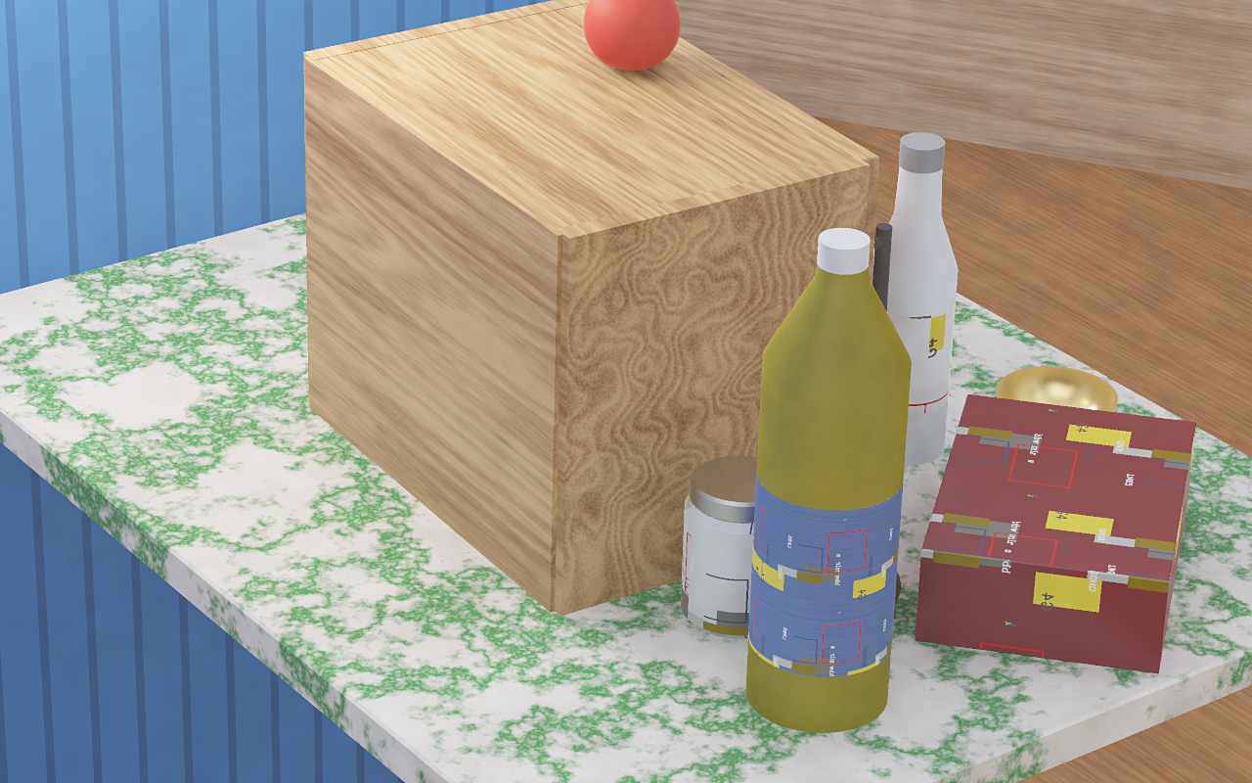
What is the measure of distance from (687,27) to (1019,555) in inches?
110.17

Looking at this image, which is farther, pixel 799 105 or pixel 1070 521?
pixel 799 105

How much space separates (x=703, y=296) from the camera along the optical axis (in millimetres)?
2298

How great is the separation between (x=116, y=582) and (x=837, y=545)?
2.990 ft

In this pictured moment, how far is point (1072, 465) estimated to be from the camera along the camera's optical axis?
2.40 m

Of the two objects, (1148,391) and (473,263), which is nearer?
(473,263)

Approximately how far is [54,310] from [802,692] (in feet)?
2.50

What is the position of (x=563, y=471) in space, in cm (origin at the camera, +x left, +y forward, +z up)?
(3.9, 229.4, -5.0)

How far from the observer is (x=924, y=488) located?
2505 mm

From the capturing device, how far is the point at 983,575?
7.526ft

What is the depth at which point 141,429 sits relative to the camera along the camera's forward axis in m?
2.55

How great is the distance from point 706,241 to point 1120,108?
2.65m

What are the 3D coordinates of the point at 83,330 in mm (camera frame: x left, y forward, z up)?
(397, 2684, 45)

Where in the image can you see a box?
(1056, 533)

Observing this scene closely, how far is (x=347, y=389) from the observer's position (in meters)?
2.52

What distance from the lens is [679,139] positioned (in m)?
2.36

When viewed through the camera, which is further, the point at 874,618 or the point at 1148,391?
the point at 1148,391

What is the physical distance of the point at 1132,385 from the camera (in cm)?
432.0
